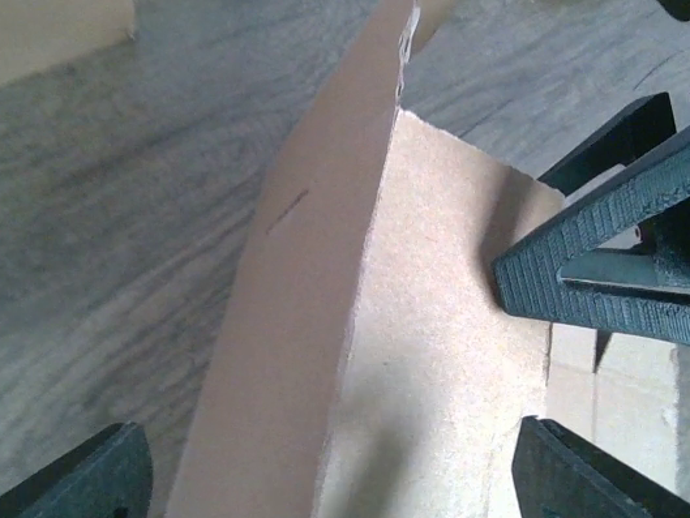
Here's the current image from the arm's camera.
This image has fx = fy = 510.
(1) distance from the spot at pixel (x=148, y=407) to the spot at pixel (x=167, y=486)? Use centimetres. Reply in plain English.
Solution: Taking depth into account, the spot at pixel (x=148, y=407) and the spot at pixel (x=167, y=486) are 4.0 cm apart.
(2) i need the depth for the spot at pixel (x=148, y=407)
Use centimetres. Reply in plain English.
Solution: From where the picture was taken, the spot at pixel (x=148, y=407) is about 25.7 cm away.
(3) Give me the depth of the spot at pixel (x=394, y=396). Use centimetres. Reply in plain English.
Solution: The camera is separated from the spot at pixel (x=394, y=396) by 11.1 cm.
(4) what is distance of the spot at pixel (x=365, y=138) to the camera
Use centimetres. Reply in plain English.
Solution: The image puts the spot at pixel (x=365, y=138) at a depth of 14.1 cm.
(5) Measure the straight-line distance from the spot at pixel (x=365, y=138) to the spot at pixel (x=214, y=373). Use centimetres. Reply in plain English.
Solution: In the real scene, the spot at pixel (x=365, y=138) and the spot at pixel (x=214, y=373) are separated by 15.7 cm, point to point.
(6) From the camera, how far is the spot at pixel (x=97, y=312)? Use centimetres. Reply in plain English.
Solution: The z-distance from the camera to the spot at pixel (x=97, y=312) is 26.2 cm.
